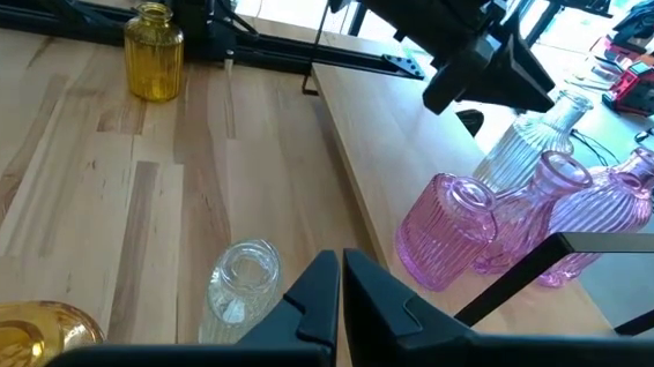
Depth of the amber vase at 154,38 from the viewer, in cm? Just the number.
39.3

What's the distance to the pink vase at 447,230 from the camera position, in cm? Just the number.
26.5

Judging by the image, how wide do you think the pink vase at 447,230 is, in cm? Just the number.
6.1

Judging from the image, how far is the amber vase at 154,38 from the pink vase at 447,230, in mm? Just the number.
347

